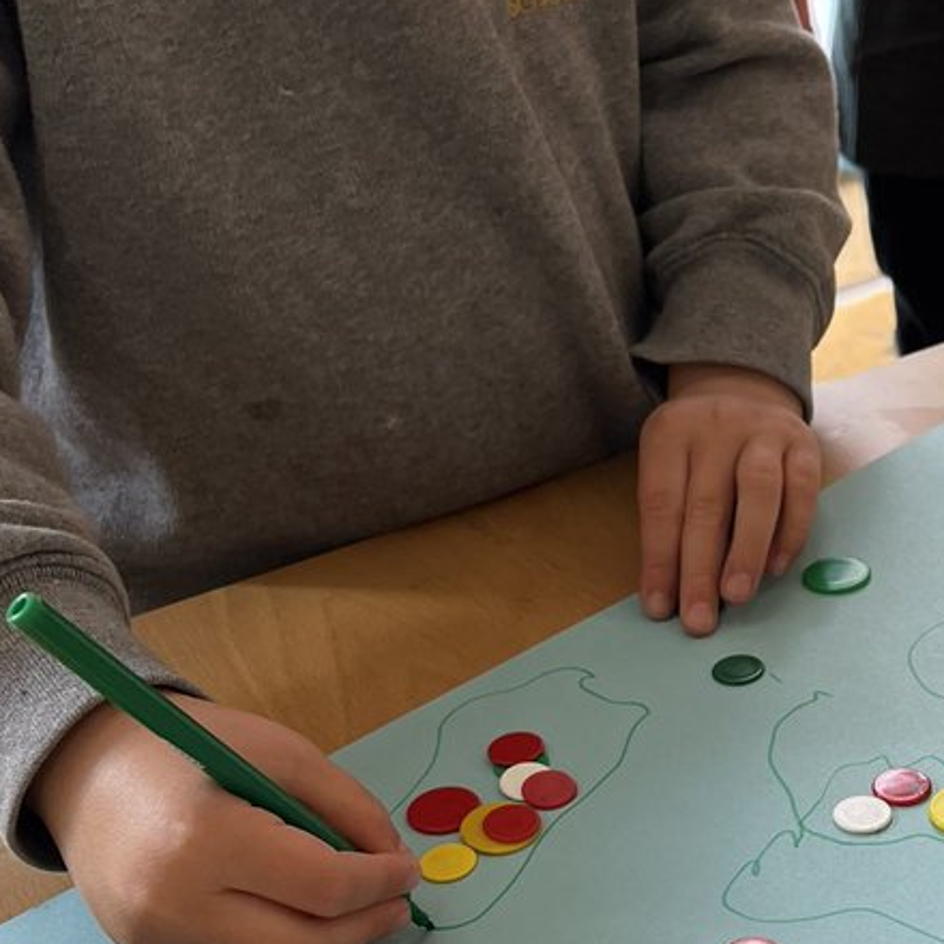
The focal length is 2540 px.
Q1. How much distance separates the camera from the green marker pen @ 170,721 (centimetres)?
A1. 70 centimetres.

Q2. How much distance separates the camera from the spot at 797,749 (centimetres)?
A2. 78 centimetres.

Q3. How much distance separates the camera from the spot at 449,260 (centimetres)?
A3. 98 centimetres.

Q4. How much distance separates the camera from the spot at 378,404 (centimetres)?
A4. 98 centimetres.

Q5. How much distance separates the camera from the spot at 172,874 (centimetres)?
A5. 69 centimetres.

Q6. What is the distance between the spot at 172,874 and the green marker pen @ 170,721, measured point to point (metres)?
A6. 0.04 metres.

